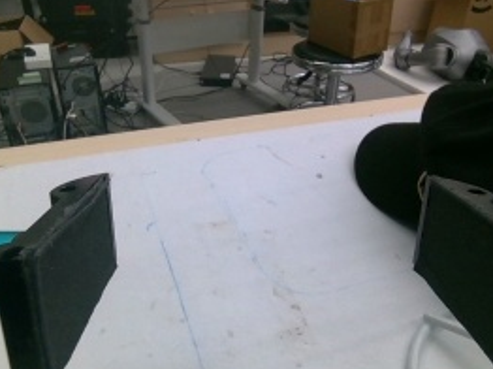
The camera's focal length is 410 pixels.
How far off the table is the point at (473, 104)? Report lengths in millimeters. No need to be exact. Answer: Its height is 86 mm.
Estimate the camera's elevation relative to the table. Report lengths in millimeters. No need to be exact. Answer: The camera is at 190 mm.
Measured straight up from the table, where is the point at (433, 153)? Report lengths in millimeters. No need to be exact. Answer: Its height is 55 mm.
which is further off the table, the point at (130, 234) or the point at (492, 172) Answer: The point at (492, 172) is higher.
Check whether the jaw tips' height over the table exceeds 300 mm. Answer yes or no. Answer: No.
